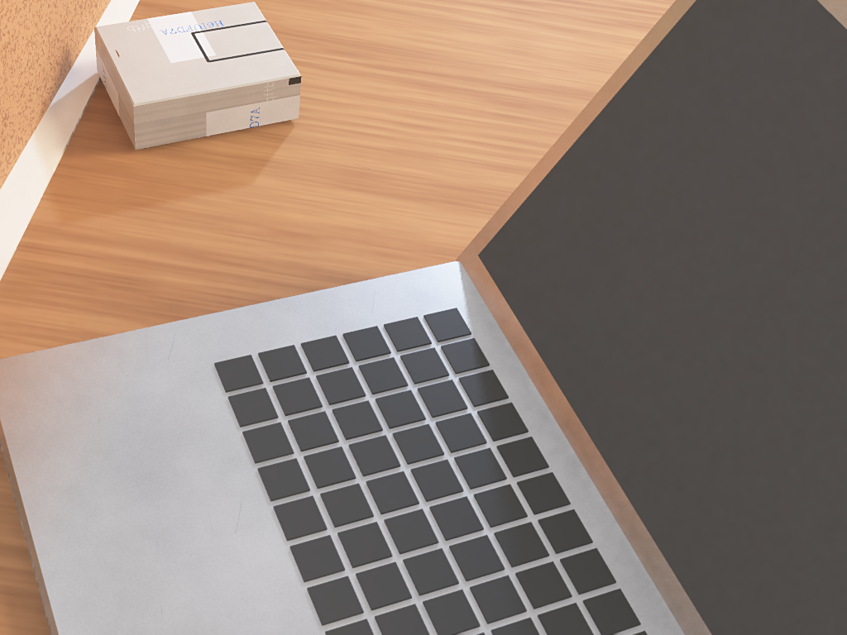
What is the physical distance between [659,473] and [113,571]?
20.7cm

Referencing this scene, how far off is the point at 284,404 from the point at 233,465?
3.6cm

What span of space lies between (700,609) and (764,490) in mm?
50

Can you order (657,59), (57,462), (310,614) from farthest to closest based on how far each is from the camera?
1. (657,59)
2. (57,462)
3. (310,614)

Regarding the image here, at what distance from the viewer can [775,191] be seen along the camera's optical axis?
0.510 metres

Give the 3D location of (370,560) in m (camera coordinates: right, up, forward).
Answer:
(-0.020, -0.091, 0.506)

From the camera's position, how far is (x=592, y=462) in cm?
54.7

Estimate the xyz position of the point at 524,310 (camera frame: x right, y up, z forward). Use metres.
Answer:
(0.044, 0.003, 0.589)

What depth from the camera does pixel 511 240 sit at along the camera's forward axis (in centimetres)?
60.2

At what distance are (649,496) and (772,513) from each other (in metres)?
0.054

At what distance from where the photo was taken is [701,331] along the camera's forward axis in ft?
1.710

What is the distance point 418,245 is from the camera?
645mm

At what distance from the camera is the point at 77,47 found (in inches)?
27.86

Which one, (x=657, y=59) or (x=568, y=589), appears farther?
(x=657, y=59)

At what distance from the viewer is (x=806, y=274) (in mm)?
493

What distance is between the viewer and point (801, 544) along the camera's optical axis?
47.4 cm

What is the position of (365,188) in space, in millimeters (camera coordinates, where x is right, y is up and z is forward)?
(-29, 63, 669)

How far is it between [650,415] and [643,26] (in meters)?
0.342

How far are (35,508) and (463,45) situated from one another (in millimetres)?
380

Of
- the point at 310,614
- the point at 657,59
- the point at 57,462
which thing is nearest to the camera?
the point at 310,614

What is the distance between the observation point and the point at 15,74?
626mm
